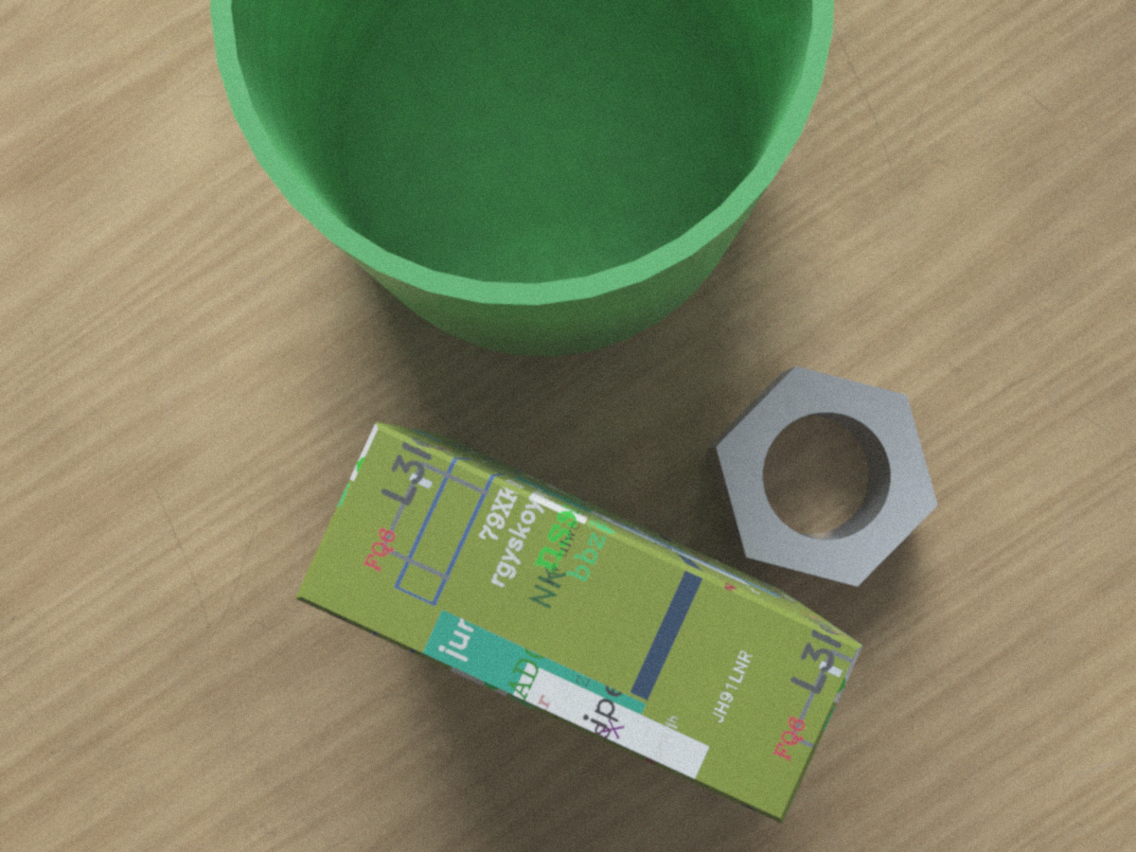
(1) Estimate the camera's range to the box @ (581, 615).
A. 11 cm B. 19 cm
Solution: B.
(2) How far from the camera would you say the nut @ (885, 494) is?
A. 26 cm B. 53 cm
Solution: A.
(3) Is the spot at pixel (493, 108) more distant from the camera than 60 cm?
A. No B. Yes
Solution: A.
